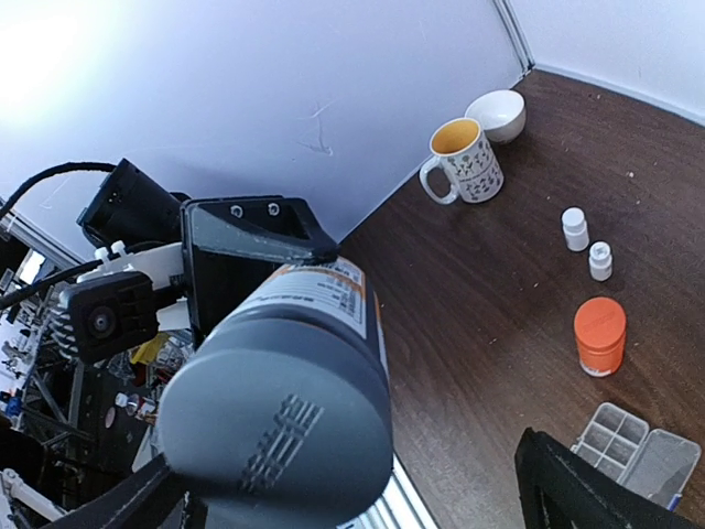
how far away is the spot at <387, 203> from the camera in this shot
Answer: 73.4 centimeters
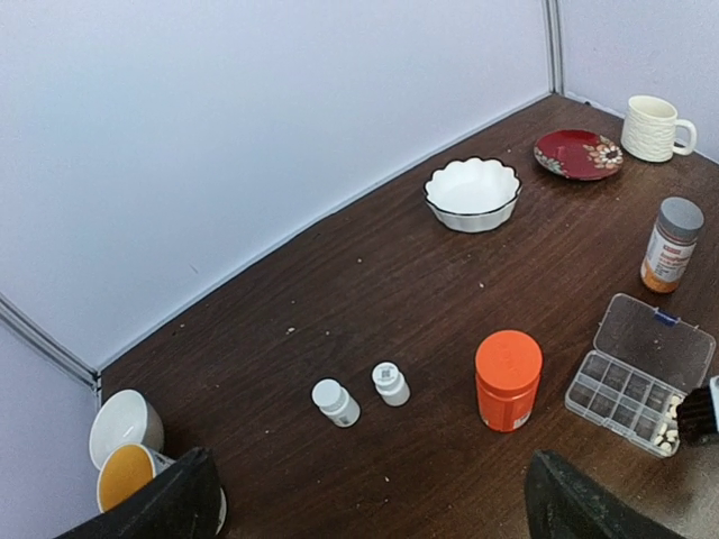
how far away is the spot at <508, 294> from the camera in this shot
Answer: 43.2 centimeters
